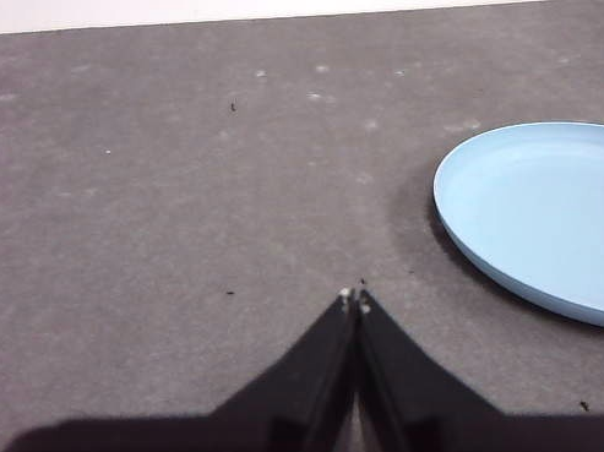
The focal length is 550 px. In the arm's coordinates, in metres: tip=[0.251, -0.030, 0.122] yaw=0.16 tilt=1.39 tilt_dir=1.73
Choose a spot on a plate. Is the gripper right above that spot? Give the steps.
Plate: at (591, 221)
Going straight down, the gripper lands: below the image
Error right in the image ≈ 0.148 m
Error up in the image ≈ 0.194 m
Image right, in the arm's axes = (cos(yaw), sin(yaw)) = (cos(0.16), sin(0.16)) = (0.987, 0.159)
Image up, in the arm's axes = (-sin(yaw), cos(yaw)) = (-0.159, 0.987)
Move = error right × image right + error up × image up = 0.148 × (0.987, 0.159) + 0.194 × (-0.159, 0.987) = (0.115, 0.215) m
Goal = tip + move = (0.251, -0.030) + (0.115, 0.215) = (0.366, 0.185) m
Length of the move = √(0.115² + 0.215²) = 0.244 m
Lined up (within 0.02 m)? 0.244 ≥ 0.02, so no
